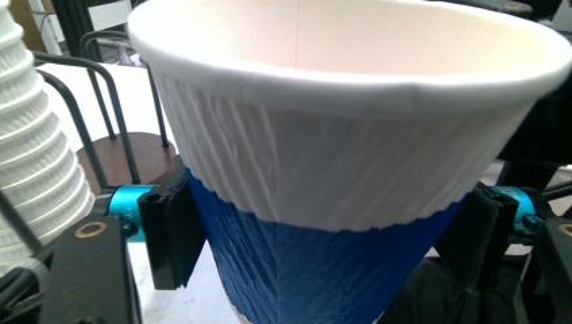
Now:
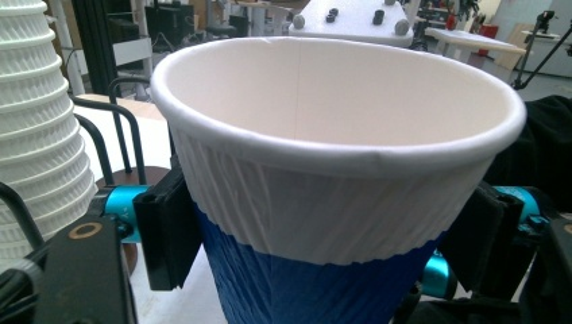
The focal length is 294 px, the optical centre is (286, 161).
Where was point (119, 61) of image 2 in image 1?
[97, 26]
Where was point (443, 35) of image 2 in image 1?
out of view
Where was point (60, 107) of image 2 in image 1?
[14, 58]
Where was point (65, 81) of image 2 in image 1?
[17, 27]
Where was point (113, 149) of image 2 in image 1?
[93, 114]
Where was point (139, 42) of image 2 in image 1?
[118, 4]
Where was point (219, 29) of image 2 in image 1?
out of view
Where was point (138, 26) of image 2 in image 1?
out of view
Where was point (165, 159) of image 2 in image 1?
[152, 125]
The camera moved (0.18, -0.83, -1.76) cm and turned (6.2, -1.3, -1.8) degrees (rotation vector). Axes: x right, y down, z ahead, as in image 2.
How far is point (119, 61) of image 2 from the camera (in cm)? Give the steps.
Match in image 1: (97, 26)
Lens distortion: small
Without the rotation = (97, 26) rotated by (-6.2, 1.3, 1.8) degrees = (118, 59)
Parallax in y = 59 - 61 = -2 px, too small to triangulate
Depth by eye ≈ 215.3 cm
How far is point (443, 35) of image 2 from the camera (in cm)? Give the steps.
Match in image 1: out of view, so can't triangulate
Depth by eye ≈ 259.5 cm
